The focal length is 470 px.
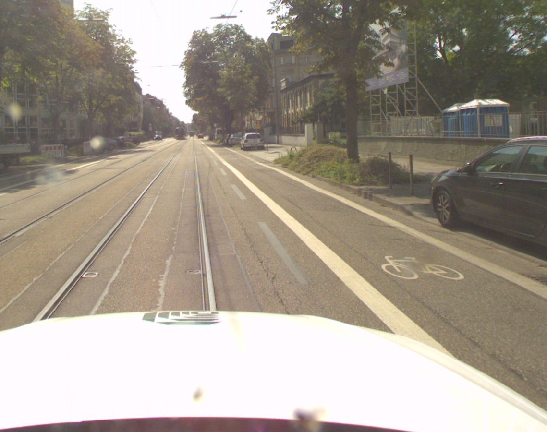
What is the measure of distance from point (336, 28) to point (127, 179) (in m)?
9.16

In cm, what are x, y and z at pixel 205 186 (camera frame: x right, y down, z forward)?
(-201, -80, 1327)

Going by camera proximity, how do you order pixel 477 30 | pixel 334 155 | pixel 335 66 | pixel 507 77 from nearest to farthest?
pixel 335 66, pixel 334 155, pixel 477 30, pixel 507 77

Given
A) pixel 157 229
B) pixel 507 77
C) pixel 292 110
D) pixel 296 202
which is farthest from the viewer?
pixel 292 110

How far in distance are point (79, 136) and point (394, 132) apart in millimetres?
58075

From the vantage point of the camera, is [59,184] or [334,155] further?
[334,155]

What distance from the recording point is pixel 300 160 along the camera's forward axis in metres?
19.5

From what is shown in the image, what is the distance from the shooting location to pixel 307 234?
24.6 ft

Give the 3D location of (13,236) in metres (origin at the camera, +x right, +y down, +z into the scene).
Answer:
(-4.08, 0.38, 6.82)

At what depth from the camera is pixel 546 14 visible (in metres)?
35.8

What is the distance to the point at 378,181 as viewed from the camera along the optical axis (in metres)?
13.4

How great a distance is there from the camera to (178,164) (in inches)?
863

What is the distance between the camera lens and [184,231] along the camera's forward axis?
292 inches

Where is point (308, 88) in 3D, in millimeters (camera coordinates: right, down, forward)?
(4210, -16206, 60527)

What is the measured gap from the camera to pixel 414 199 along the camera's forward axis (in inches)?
428

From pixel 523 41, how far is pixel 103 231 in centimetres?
3784

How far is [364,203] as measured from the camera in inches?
435

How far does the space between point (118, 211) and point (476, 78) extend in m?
35.8

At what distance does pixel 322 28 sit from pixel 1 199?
36.0 feet

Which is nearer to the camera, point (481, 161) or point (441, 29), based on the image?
point (481, 161)

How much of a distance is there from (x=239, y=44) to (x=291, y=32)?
48.1 m

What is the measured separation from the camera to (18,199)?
10932mm

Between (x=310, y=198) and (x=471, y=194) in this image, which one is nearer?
(x=471, y=194)
